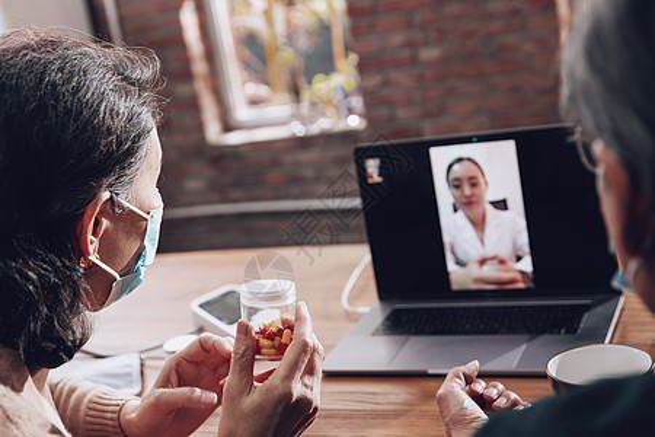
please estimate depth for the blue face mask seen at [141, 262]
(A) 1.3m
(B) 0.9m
A
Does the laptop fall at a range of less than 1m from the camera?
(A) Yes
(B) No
B
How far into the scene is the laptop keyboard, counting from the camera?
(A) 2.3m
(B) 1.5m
B
